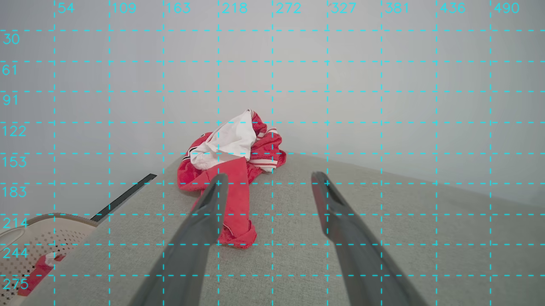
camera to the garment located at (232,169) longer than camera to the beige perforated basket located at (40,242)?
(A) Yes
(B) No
B
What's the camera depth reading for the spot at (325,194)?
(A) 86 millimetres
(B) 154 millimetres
A
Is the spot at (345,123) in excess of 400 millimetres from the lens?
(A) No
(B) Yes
B
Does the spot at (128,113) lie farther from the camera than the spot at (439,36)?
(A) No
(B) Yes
B
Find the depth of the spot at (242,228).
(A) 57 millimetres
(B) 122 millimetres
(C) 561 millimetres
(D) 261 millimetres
D
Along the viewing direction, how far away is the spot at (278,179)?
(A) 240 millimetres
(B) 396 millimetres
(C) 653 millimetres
B
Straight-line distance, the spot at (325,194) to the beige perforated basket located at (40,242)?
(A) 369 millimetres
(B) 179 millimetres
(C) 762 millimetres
C
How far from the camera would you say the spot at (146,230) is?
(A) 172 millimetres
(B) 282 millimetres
B
